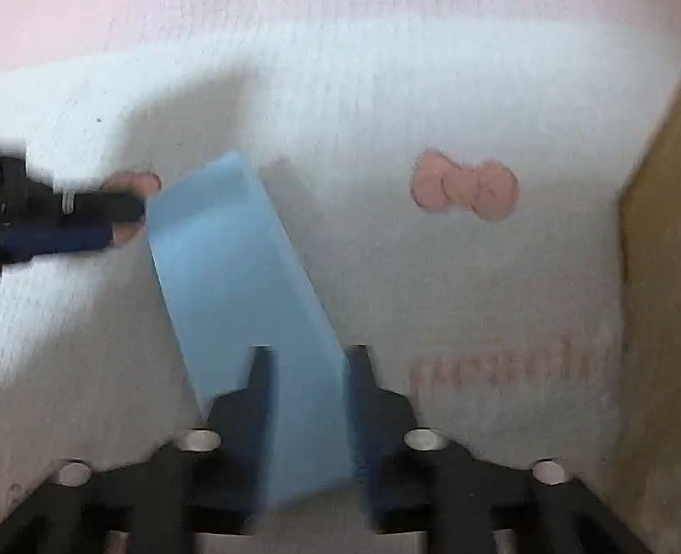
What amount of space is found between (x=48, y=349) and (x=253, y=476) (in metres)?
0.191

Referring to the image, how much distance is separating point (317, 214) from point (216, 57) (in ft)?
0.523

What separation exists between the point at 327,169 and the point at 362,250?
0.054 m

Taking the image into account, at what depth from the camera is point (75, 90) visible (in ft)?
0.904

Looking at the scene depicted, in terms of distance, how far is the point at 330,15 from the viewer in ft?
0.924

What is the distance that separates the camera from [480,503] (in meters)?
0.068

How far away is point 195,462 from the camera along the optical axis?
0.077 m

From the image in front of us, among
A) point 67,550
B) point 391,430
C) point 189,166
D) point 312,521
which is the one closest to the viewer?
point 67,550

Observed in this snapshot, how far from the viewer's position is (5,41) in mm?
292

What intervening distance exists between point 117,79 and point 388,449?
327 mm

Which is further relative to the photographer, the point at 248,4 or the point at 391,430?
the point at 248,4

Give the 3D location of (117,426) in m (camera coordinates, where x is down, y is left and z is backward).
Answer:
(0.078, 0.110, -0.185)

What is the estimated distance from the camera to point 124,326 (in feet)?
0.671

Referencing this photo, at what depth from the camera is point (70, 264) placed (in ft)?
0.714

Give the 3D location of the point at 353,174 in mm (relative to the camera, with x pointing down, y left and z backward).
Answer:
(-57, -8, -233)

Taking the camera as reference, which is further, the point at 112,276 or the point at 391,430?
the point at 112,276

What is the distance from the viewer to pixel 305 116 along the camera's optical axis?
0.817ft
